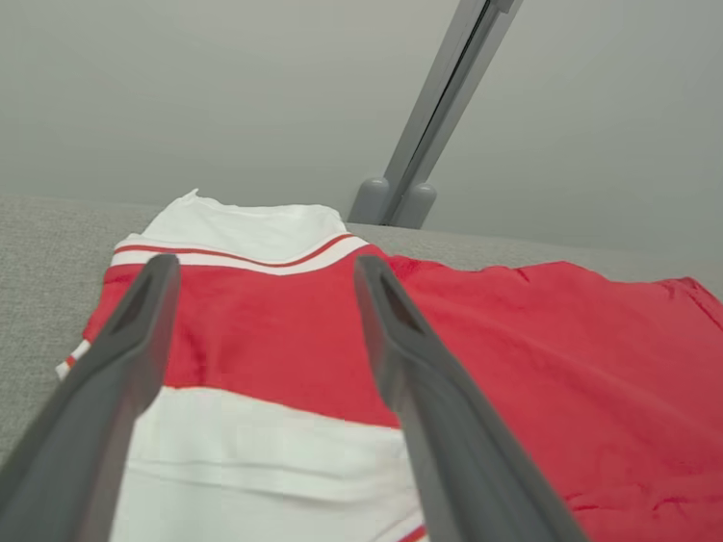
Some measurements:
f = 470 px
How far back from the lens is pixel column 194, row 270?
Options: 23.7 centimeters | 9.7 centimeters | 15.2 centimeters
23.7 centimeters
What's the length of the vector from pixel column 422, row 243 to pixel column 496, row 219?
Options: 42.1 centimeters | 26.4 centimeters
42.1 centimeters
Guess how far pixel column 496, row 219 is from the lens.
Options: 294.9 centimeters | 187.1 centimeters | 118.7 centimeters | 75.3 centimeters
75.3 centimeters
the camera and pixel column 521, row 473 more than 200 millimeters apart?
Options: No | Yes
No
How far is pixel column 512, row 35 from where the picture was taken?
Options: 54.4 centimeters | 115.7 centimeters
54.4 centimeters
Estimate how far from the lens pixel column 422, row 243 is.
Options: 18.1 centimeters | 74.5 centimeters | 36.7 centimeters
36.7 centimeters
